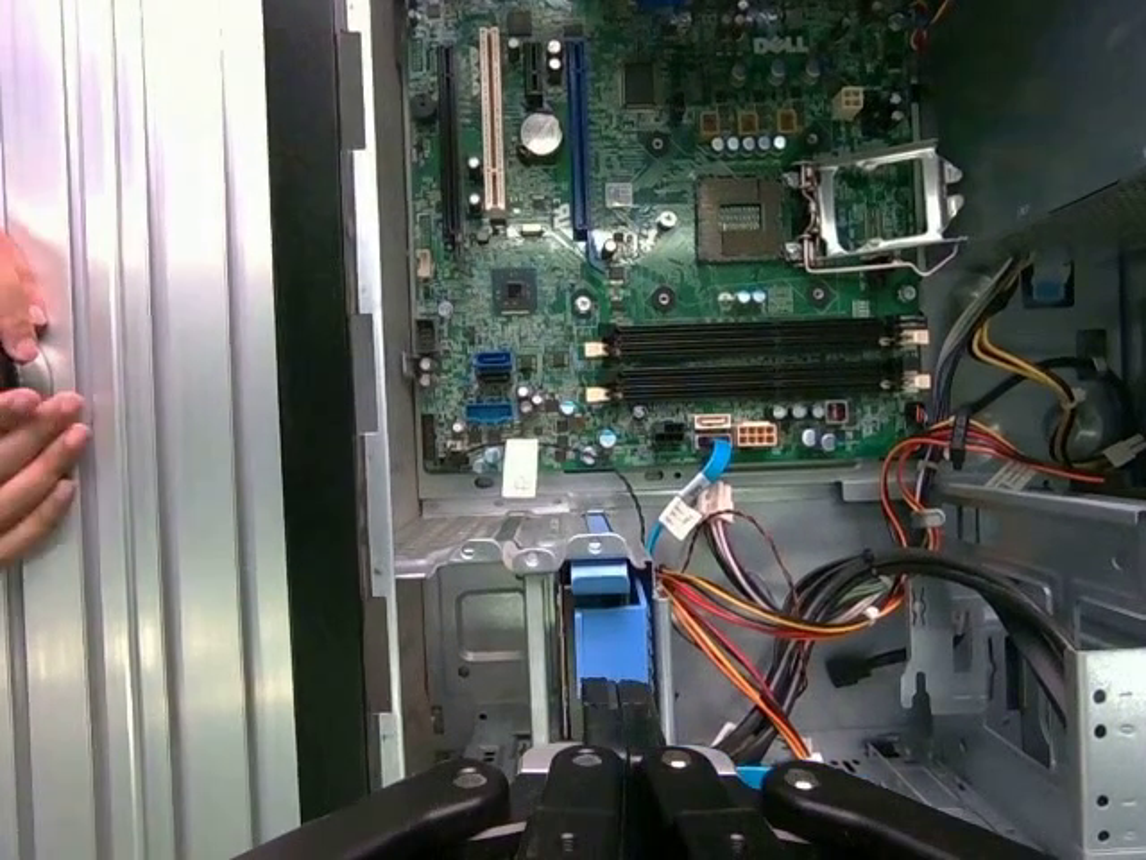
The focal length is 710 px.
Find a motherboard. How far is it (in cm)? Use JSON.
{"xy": [631, 303], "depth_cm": 34.5}
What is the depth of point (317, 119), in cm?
18.5
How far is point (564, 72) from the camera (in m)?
0.344
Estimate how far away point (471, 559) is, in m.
0.203
